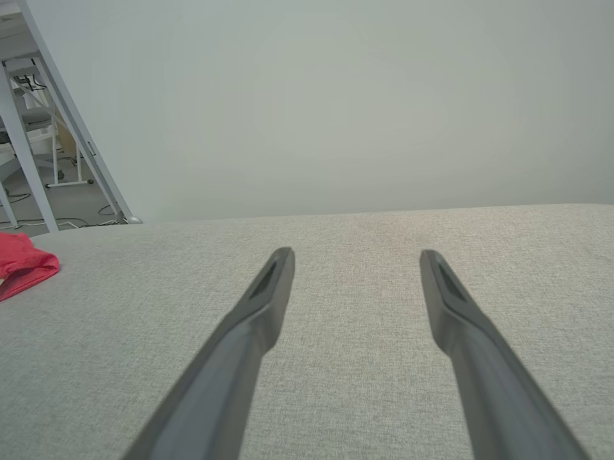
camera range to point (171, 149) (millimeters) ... 764
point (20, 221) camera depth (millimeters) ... 1908
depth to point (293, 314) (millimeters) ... 291
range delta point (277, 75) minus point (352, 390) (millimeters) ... 374
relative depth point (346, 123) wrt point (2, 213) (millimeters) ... -1466
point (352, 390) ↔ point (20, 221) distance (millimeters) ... 2366
